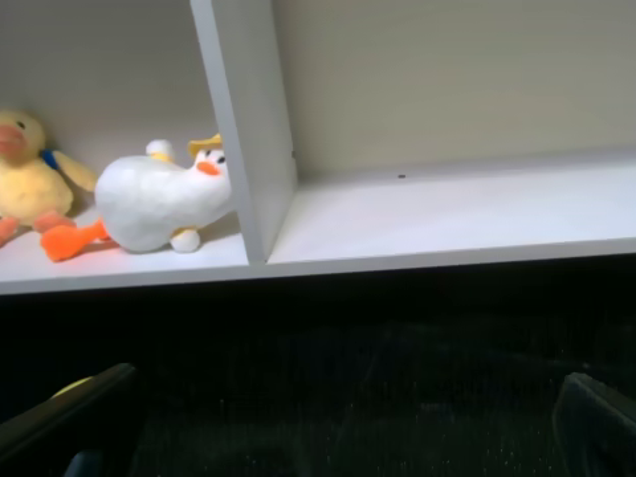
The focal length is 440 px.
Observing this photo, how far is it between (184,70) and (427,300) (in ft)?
1.044

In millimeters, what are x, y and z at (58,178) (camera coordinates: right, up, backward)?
(-254, 59, -446)

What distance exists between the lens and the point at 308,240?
0.347 m

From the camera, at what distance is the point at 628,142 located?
1.449 feet

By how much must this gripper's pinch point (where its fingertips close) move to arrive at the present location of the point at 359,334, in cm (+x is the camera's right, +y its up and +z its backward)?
(2.9, -5.1, -27.2)

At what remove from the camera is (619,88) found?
0.418 meters

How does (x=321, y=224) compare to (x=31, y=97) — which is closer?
(x=321, y=224)

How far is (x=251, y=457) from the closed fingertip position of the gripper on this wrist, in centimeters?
22.0

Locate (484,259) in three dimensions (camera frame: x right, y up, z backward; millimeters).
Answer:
(119, -15, -302)

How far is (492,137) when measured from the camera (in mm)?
451

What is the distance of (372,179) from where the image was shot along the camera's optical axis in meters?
0.453

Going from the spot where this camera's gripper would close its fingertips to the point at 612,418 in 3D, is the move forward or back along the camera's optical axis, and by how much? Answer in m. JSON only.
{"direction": "back", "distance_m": 0.025}

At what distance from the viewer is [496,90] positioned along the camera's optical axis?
43.0 centimetres

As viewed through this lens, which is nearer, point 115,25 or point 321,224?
point 321,224

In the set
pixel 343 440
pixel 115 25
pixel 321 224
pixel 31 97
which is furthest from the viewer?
pixel 31 97

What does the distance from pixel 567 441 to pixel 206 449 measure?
26.1 centimetres

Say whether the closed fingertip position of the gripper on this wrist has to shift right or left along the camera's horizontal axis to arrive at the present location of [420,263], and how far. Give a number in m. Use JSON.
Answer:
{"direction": "right", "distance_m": 0.067}

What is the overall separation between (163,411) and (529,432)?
0.258 m

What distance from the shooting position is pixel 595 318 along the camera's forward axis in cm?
33.9

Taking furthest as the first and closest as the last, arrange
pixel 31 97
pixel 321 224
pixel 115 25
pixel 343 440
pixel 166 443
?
pixel 31 97 → pixel 115 25 → pixel 321 224 → pixel 166 443 → pixel 343 440

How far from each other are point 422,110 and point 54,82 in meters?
0.366

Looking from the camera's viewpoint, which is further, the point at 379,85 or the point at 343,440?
the point at 379,85

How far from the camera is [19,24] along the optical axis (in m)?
0.423

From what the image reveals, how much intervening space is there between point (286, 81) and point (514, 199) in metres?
0.248

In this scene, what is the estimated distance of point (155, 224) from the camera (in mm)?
341

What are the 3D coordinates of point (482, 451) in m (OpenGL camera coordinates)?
(0.102, -0.131, -0.258)

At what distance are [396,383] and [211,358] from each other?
6.27 inches
